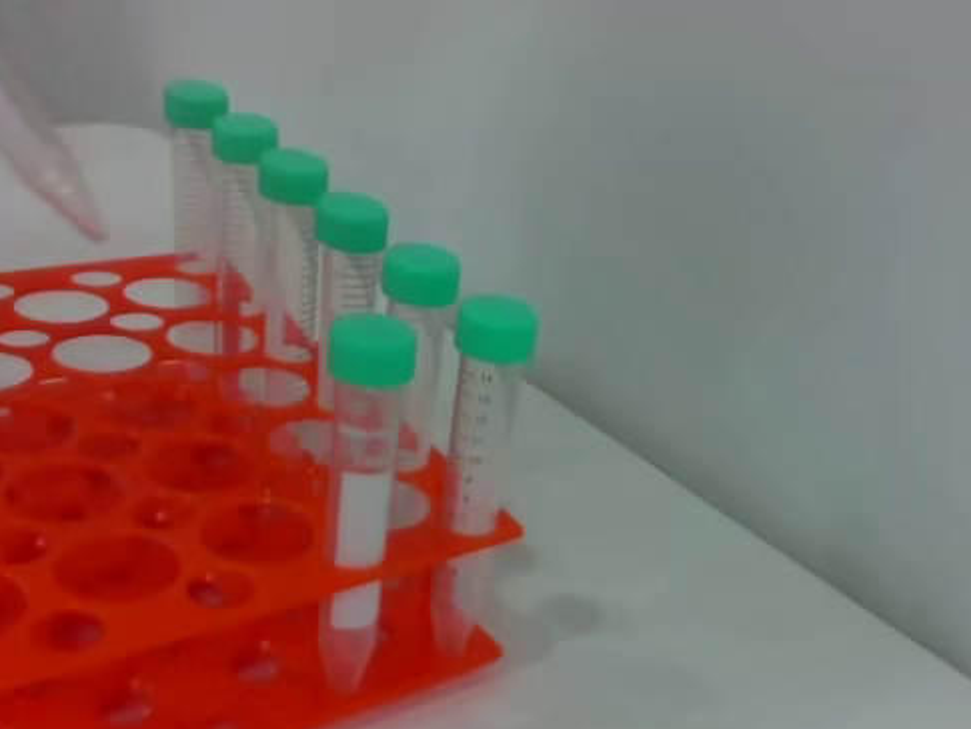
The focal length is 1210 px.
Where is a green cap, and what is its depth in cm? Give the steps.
Pixel: (419, 275)
Edge pixels: (383, 276), (459, 276)
Span in the image = 459 - 383 = 76 px
Actual span ≈ 2.0 cm
Depth = focal length * actual span / span in the image = 1210 * 2.0 / 76 = 31.8 cm
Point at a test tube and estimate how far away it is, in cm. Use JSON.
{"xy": [371, 345], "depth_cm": 28.4}
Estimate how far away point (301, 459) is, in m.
0.36
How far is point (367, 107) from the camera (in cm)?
58.0
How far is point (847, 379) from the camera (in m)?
0.43
